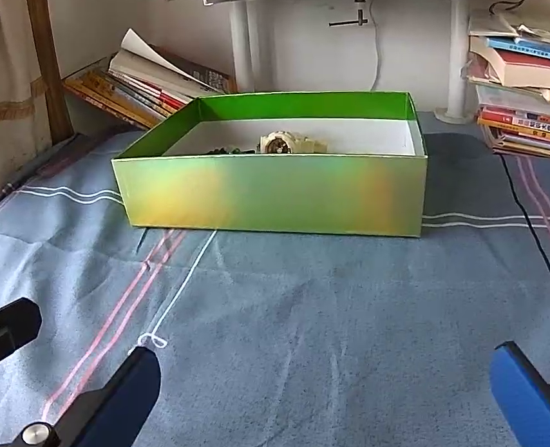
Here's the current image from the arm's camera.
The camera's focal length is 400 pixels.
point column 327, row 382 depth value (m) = 0.210
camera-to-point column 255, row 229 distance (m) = 0.345
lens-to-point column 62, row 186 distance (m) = 0.491
